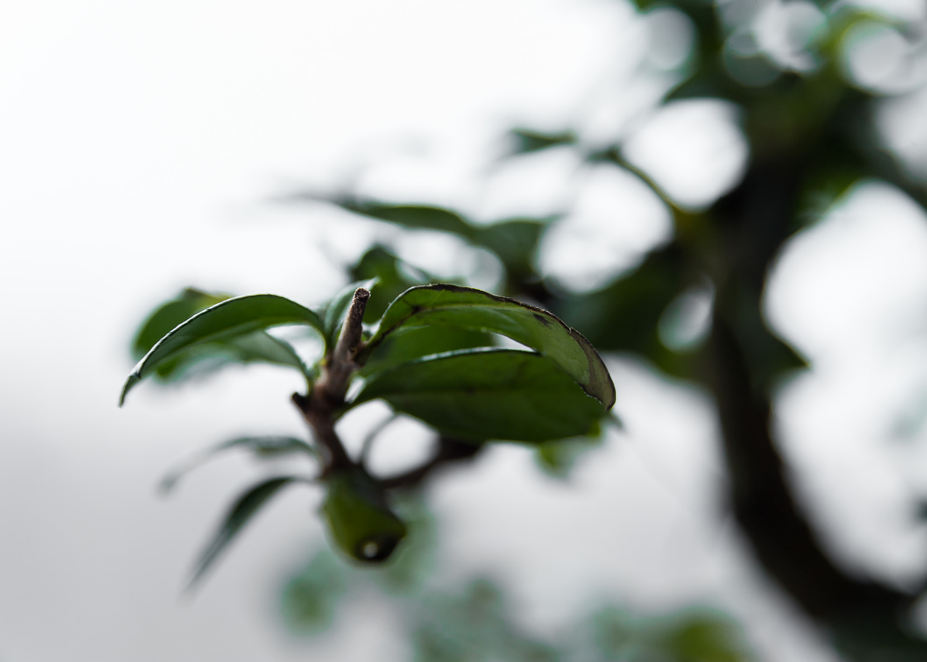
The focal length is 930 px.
<question>I'd like the distance from the camera to the brown branch at pixel column 335, row 386. In meters, please. Roughly is fine.</question>
<answer>0.10</answer>
<question>What depth does the camera see the young leaf at pixel column 499, row 323 at (meters)? Roughly is fine.</question>
<answer>0.09</answer>
<question>What's the depth of the point at column 354, row 512 in this frame (meters)? Roughly is fine.</question>
<answer>0.10</answer>
<question>What depth does the camera see the green leaf at pixel column 488, row 395 at (meters)? Roughly is fine.</question>
<answer>0.11</answer>
<question>Camera-to-point at column 416, row 387 range (meters)? Roughly is fine.</question>
<answer>0.10</answer>
